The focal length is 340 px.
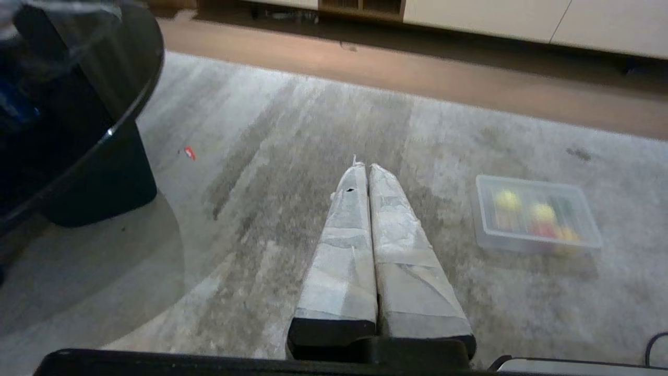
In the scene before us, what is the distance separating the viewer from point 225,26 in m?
1.585

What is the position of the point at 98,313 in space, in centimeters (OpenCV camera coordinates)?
(-50.8, 25.8, 72.7)

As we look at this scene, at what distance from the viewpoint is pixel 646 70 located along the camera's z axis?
139.1 cm

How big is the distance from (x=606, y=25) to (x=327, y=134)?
1115 millimetres

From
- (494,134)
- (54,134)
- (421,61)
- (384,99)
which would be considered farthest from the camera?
(421,61)

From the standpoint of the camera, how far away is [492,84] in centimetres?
131.7

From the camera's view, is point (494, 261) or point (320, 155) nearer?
point (494, 261)

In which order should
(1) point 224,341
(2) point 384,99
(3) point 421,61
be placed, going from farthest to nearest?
(3) point 421,61 > (2) point 384,99 > (1) point 224,341

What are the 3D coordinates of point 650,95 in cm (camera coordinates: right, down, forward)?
(122.0, -38.2, 128.4)

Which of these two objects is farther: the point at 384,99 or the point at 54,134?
the point at 384,99

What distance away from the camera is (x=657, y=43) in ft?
4.026

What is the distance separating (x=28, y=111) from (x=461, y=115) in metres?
1.137

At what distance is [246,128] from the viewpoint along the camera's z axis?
111.3 cm

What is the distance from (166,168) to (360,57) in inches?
35.56

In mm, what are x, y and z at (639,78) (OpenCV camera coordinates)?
(1249, -475, 1360)

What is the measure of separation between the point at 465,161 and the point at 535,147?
0.830ft

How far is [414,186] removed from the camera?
0.963 meters

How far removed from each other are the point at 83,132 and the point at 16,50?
0.295 metres

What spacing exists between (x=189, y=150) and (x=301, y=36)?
32.41 inches

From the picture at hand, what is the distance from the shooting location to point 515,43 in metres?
1.497

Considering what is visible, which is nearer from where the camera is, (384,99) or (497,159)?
(497,159)

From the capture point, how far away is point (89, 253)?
818 mm

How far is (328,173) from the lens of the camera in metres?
0.992
